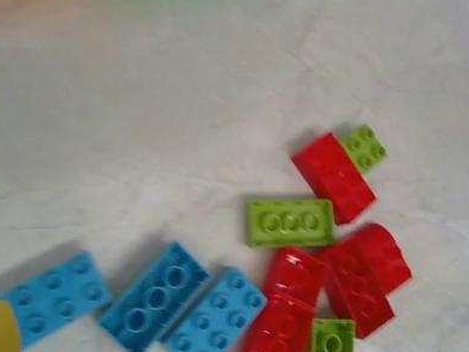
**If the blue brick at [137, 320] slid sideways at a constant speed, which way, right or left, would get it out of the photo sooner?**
left

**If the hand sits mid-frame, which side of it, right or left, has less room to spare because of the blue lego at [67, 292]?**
left

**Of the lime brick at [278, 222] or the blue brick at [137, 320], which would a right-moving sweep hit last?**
the lime brick

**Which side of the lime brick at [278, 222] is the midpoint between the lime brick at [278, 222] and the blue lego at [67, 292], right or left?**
left

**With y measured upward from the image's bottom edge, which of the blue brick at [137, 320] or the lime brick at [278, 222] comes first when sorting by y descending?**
the lime brick

